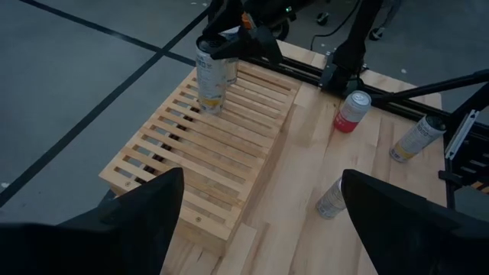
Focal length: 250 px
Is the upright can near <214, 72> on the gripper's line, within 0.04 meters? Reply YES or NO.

NO.

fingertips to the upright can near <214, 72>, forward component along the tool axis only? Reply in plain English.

For the fingertips to be even with the upright can near <214, 72>, the arm must advance 357 millimeters.

